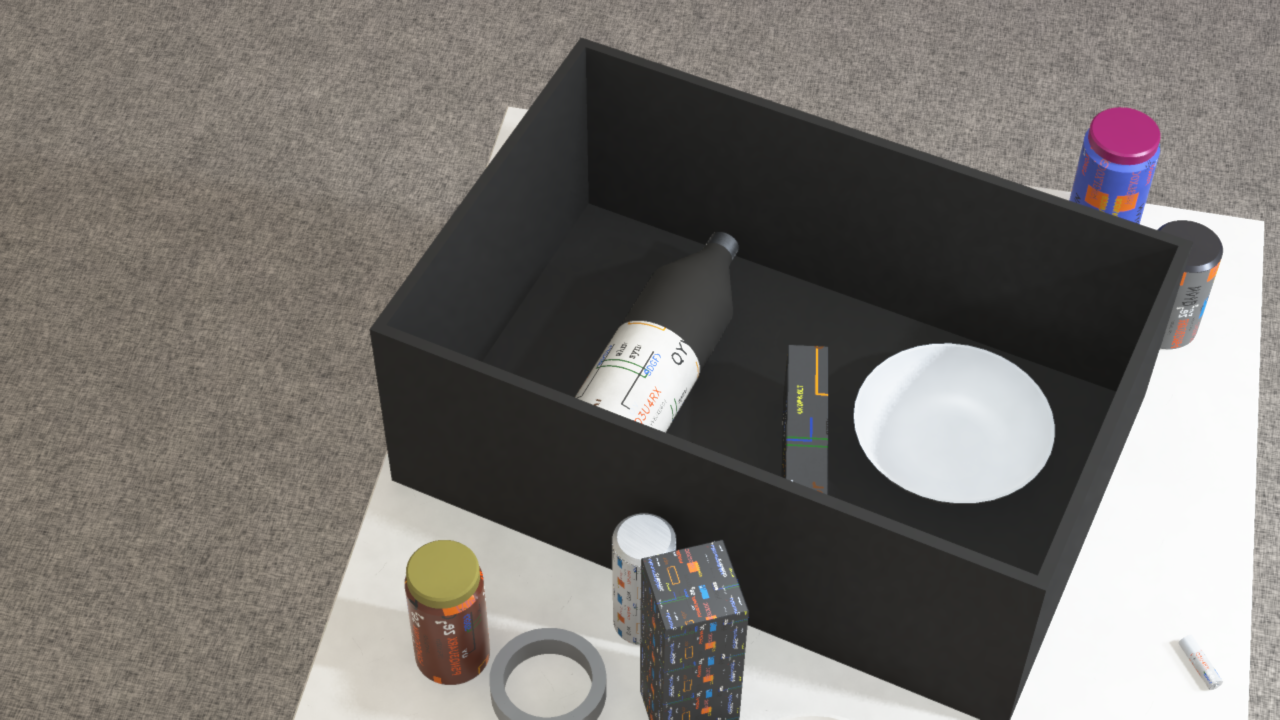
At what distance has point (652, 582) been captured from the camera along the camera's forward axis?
165.6 centimetres

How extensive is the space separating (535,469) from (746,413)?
26.3 cm

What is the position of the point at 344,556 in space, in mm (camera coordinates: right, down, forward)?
(-376, 250, 2707)

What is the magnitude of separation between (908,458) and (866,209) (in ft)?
0.78

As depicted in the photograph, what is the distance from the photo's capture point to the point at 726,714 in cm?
175.9

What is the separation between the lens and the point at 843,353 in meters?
2.06

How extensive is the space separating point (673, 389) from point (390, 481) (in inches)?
10.86

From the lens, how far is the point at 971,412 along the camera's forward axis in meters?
2.01

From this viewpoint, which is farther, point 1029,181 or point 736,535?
point 1029,181

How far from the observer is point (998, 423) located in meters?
2.00

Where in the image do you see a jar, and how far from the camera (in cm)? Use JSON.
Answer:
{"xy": [1117, 163], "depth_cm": 203.7}

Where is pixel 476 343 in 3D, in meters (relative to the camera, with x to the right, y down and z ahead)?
(-0.155, -0.016, 2.021)

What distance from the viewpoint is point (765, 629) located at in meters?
1.86

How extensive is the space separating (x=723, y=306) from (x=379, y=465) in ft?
2.98

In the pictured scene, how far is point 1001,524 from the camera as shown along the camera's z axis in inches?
76.31

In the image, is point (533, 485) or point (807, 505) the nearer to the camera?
point (807, 505)

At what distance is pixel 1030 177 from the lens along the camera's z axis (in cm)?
312.9

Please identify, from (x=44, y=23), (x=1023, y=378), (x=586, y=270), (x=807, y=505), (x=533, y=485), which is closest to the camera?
(x=807, y=505)
